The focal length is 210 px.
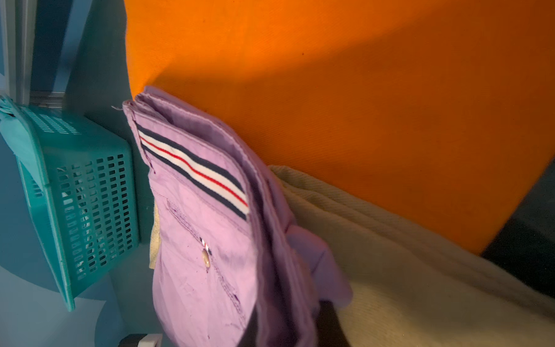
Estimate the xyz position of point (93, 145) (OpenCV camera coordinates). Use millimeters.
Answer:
(-264, -38, 302)

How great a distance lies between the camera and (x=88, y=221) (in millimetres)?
320

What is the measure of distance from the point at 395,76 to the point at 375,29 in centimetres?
2.3

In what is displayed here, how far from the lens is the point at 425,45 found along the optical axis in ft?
0.285

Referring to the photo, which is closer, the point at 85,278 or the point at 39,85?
the point at 85,278

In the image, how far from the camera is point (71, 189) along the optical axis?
0.287m

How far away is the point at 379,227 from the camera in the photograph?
4.26 inches

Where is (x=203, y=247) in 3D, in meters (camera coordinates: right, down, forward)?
(-0.059, 0.054, 0.168)

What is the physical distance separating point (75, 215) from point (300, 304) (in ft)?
1.233

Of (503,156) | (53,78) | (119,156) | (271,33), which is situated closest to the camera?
(503,156)

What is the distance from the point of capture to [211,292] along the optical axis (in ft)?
0.604

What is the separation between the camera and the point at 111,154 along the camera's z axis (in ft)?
1.047

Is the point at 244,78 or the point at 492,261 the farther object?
the point at 244,78

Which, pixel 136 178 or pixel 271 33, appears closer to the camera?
pixel 271 33

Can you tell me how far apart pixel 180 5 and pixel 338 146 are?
14.8cm

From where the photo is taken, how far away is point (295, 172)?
0.124 metres

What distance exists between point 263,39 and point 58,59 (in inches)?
22.56

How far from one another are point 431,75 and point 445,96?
0.034ft

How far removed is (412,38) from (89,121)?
20.20 inches

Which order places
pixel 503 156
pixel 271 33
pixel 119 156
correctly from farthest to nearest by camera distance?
pixel 119 156 > pixel 271 33 > pixel 503 156

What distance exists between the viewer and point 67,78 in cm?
48.0

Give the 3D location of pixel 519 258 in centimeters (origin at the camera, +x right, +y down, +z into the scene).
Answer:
(10.9, 3.6, 9.2)

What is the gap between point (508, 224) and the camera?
0.089 m
